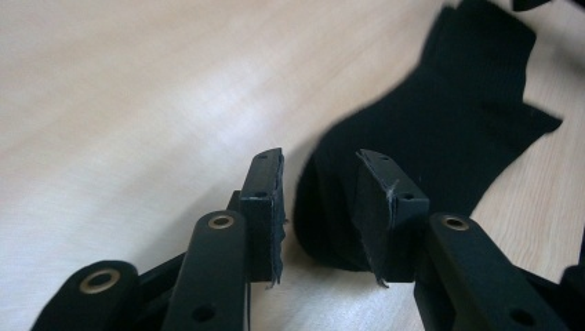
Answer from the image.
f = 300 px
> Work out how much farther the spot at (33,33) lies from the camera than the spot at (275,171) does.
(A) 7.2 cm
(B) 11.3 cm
A
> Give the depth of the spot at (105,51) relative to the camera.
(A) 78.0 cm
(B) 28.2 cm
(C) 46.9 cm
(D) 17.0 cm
D
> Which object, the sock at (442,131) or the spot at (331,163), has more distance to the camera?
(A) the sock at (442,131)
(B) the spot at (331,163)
A
